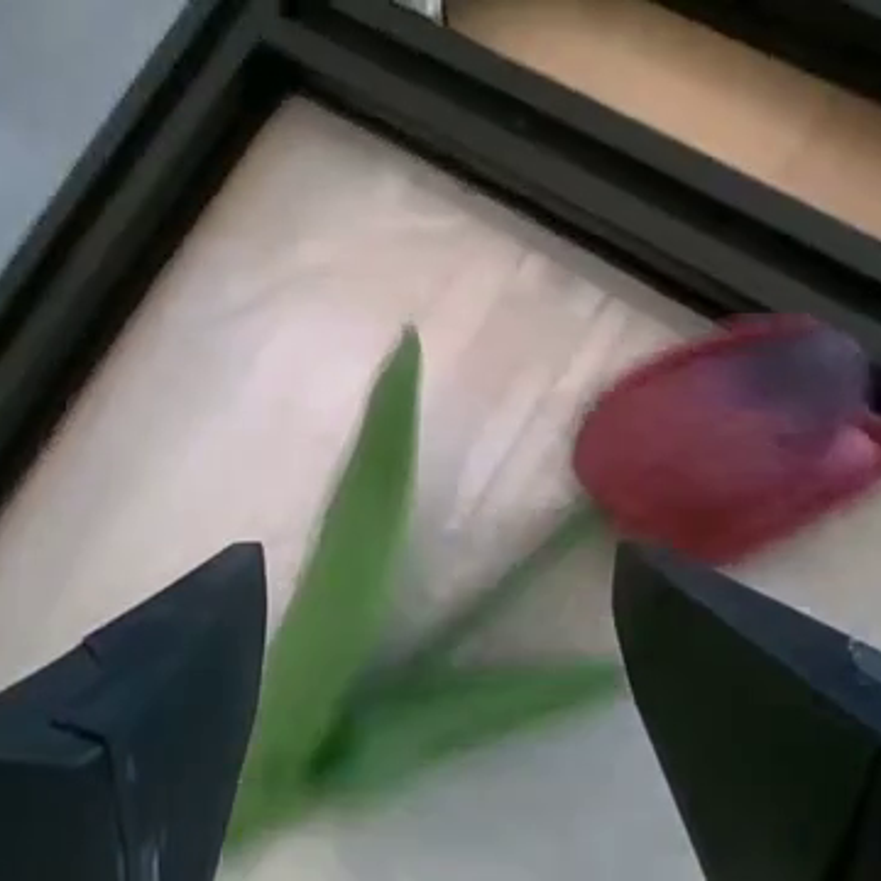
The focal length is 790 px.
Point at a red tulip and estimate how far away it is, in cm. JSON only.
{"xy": [735, 439], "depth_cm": 13.4}
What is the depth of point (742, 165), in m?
0.170
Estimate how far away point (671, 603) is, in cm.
8.9
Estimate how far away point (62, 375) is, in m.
0.197
